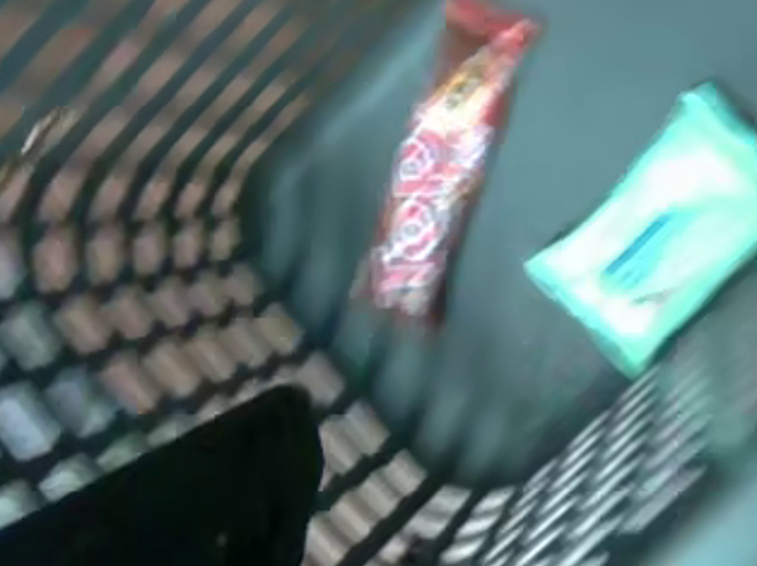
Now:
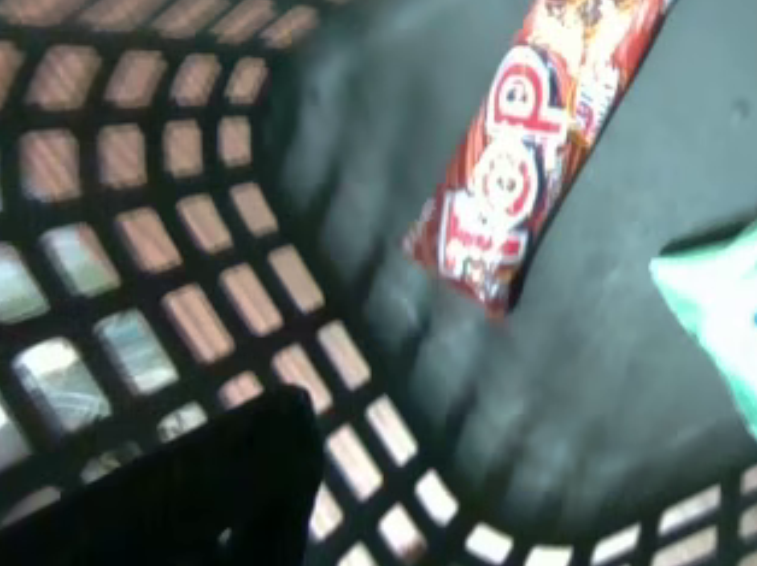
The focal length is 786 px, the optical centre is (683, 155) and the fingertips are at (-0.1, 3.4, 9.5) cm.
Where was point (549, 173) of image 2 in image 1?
[442, 216]
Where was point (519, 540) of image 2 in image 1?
[475, 490]
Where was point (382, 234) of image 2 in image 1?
[339, 290]
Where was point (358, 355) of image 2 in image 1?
[332, 375]
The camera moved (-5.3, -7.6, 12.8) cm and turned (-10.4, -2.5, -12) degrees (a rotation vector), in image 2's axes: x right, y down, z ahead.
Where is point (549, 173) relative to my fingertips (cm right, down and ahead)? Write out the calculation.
In image 1: (442, 216)
Lens distortion: small
With the camera's turn undone = (442, 216) rotated by (10.4, 2.5, 12) degrees = (485, 26)
Disparity in y = 26 - 173 = -147 px
Pixels from centre = 26 - 155 = -129 px
Depth = (focal length × move down - pixels from centre × move ahead) / disparity = (786 × (-7.6) - (-129) × 12.8) / (-147) = (-5973.6 - (-1651.2)) / (-147) = -4322.4 / (-147) = 29.4 cm
Right of the camera = (x - centre x) × depth / focal length = (549 - 683) × 29.4 / 786 = -5.0 cm
Down from the camera = (y - centre y) × depth / focal length = (173 - 155) × 29.4 / 786 = 0.7 cm
Offset = (right, down, depth) - fingertips = (-5.0, 0.7, 29.4) - (-0.1, 3.4, 9.5) = (-4.9, -2.7, 19.9) cm
Between the fingers? no
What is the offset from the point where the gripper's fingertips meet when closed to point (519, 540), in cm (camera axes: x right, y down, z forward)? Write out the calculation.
In image 1: (475, 490)
Lens distortion: small
With the camera's turn undone = (475, 490) rotated by (10.4, 2.5, 12) degrees = (475, 287)
Disparity in y = 287 - 540 = -253 px
Pixels from centre = 287 - 155 = 132 px
Depth = (focal length × move down - pixels from centre × move ahead) / disparity = (786 × (-7.6) - 132 × 12.8) / (-253) = (-5973.6 - 1689.6) / (-253) = -7663.2 / (-253) = 30.3 cm
Right of the camera ≈ -6.4 cm
Down from the camera ≈ 15.0 cm
Offset = (right, down, depth) - fingertips = (-6.4, 15.0, 30.3) - (-0.1, 3.4, 9.5) = (-6.3, 11.6, 20.8) cm
Between the fingers? no
